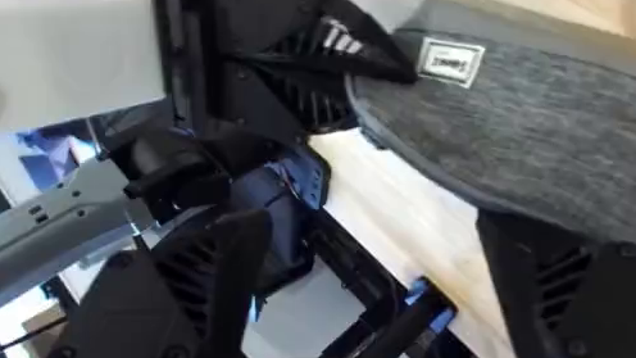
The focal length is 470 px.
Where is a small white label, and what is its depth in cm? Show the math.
Location: (448, 59)
Opposite edges: (444, 82), (454, 43)
Size in pixels = √((454 − 444)² + (82 − 43)²) = 40 px
True size ≈ 2.0 cm
Depth = focal length × true size / size in pixels = 470 × 2.0 / 40 = 23.5 cm
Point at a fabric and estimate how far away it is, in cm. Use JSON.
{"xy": [581, 146], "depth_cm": 18.1}
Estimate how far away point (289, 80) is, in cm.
24.8
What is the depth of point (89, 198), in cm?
37.5
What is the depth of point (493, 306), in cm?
38.0
